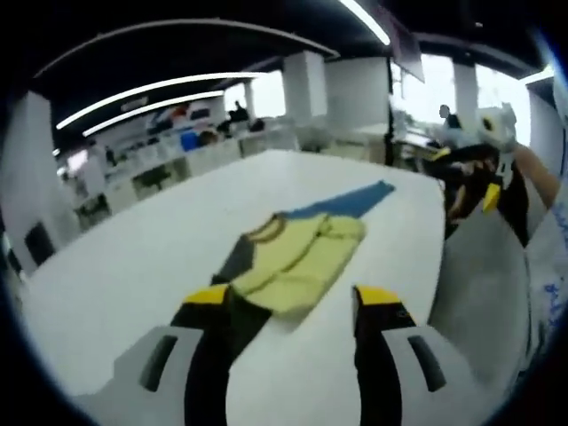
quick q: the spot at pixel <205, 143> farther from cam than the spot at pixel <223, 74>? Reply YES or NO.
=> NO
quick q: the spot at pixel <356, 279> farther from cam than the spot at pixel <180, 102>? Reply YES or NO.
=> NO
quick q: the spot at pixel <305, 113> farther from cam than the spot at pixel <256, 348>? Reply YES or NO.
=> YES
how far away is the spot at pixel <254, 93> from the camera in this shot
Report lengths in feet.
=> 17.4 feet
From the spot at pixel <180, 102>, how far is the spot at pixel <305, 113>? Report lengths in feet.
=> 14.1 feet
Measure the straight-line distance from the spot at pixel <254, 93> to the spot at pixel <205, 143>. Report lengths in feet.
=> 13.8 feet
